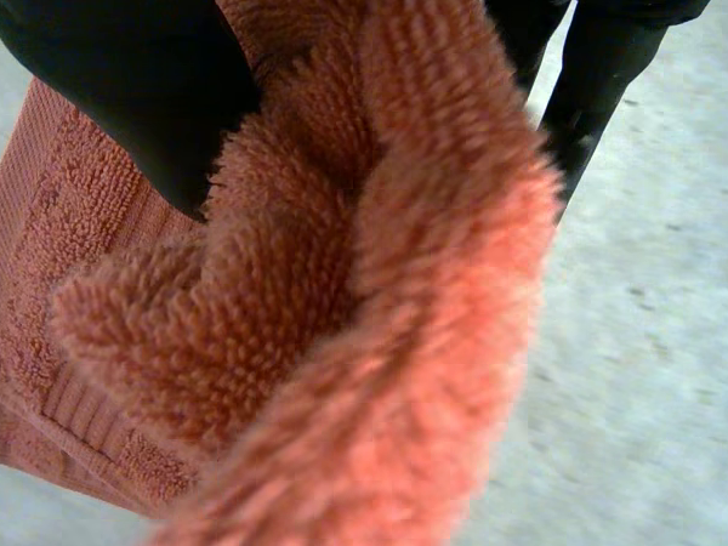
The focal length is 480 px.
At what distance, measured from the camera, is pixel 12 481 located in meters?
0.43

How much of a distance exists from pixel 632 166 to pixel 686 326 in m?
0.23

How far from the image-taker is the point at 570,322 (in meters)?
0.59

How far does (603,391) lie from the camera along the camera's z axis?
566 mm

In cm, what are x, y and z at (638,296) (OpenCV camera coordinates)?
(35.7, 3.1, 61.4)

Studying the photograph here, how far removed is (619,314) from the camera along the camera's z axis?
1.974ft

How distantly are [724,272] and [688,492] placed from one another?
298 millimetres

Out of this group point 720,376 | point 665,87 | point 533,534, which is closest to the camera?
point 533,534

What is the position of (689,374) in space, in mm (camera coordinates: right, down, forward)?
(409, 127, 594)

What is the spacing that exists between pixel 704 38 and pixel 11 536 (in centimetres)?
110.7

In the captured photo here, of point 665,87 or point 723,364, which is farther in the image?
point 665,87

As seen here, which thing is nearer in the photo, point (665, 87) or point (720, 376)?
point (720, 376)

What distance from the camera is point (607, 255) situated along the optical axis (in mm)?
624

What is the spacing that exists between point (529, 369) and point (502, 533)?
0.577 ft

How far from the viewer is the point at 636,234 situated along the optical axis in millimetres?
641

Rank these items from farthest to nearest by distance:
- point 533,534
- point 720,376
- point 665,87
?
point 665,87
point 720,376
point 533,534

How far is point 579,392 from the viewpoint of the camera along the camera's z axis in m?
0.56

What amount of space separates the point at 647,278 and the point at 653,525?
0.29m

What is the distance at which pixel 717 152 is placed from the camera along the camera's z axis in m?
0.70

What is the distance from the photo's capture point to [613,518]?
52.3 cm

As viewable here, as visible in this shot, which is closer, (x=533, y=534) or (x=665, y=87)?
(x=533, y=534)

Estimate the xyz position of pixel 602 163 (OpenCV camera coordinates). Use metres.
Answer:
(0.339, -0.156, 0.669)

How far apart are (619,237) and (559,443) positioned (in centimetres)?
28.7
